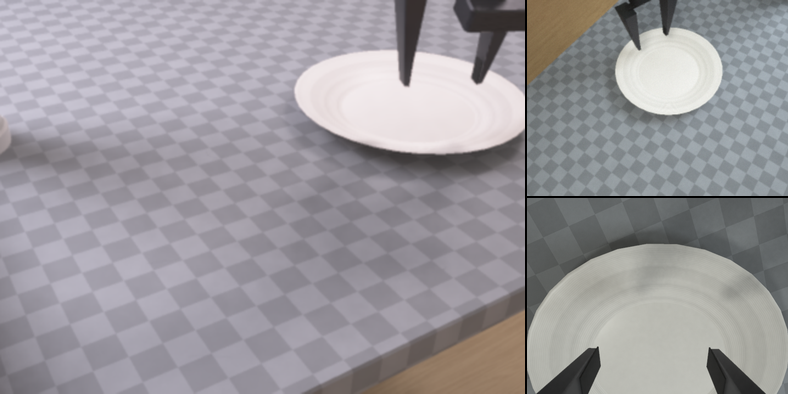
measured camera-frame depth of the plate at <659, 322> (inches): 6.5
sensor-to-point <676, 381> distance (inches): 7.5
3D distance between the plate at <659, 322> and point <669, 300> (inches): 1.0
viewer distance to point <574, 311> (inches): 5.8
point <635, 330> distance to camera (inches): 6.6
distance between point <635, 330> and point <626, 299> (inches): 1.4
